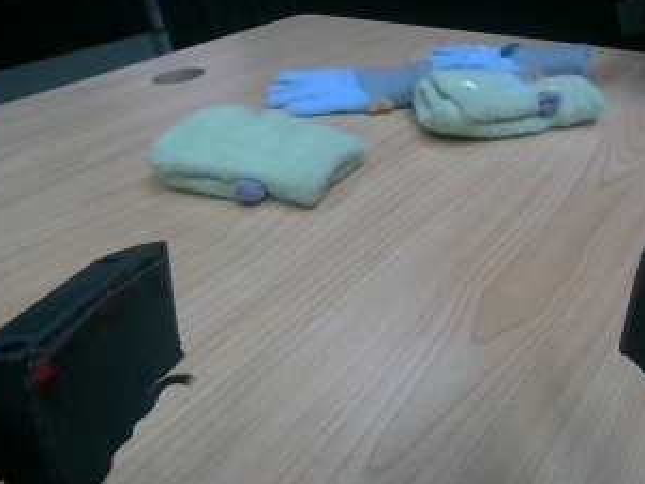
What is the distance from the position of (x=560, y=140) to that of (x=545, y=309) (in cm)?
15.0

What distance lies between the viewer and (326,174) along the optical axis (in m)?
0.25

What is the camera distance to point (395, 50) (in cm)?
45.6

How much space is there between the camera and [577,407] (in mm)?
134

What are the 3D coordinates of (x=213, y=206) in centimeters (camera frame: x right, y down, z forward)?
(-5.8, -1.9, 25.4)

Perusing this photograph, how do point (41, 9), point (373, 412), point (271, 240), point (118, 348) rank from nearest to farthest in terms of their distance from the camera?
point (118, 348) → point (373, 412) → point (271, 240) → point (41, 9)

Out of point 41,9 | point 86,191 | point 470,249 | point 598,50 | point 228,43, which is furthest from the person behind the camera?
point 41,9

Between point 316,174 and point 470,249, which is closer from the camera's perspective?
point 470,249

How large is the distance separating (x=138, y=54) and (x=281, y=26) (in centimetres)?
130.8

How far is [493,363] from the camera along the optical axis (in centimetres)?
15.1

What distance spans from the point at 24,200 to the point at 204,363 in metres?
0.19

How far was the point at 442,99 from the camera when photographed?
0.939ft

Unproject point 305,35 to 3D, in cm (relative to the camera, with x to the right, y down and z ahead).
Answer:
(-1.9, -24.1, 54.7)

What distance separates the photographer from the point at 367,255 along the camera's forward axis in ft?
0.67

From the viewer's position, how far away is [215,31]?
5.032 ft

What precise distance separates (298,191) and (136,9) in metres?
1.70

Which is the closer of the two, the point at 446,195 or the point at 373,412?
the point at 373,412

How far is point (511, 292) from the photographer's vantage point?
177 millimetres

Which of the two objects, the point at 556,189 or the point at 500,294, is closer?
the point at 500,294

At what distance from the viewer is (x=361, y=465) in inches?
5.11

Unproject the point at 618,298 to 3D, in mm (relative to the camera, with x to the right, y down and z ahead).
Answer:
(111, 21, 166)

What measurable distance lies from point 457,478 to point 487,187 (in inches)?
6.19

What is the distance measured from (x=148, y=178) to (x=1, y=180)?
0.334ft
